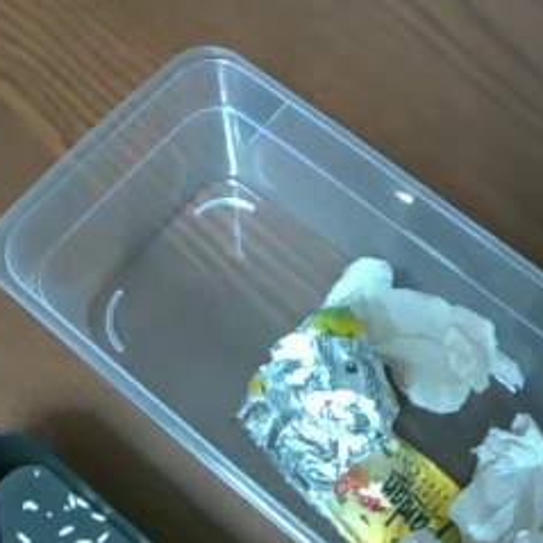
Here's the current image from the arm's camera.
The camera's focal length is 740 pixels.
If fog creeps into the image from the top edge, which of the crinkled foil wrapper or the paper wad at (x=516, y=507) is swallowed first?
the crinkled foil wrapper
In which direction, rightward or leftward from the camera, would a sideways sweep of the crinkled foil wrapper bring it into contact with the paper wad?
rightward
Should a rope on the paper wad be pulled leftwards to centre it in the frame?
yes
